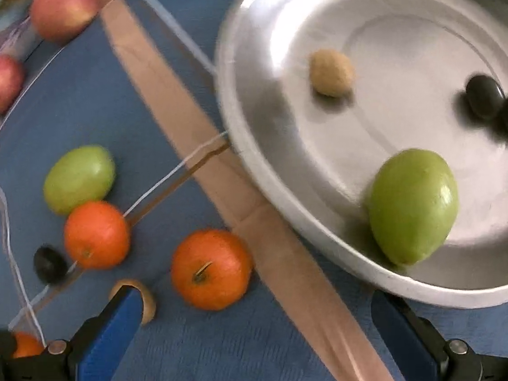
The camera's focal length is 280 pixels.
In this photo, would you say the green fruit near (413,199) is down or up from the steel plate near (418,20)?
Answer:
Down.
Is the orange near (212,265) too wide relative to a 8.6cm gripper opening? Yes or no?
Answer:
No.
Up or down in the image: which way must the green fruit near (413,199) move to reach the orange near (212,265)?
Answer:
Down.
In relation to the green fruit near (413,199), is the orange near (212,265) right or left in the image?
Answer:
Left.
If the green fruit near (413,199) is the reference, is the steel plate near (418,20) farther from the camera or closer?
Answer:
Farther.
Going by the photo, to move the orange near (212,265) to where the steel plate near (418,20) is, would you go right or left?
Answer:
Right.
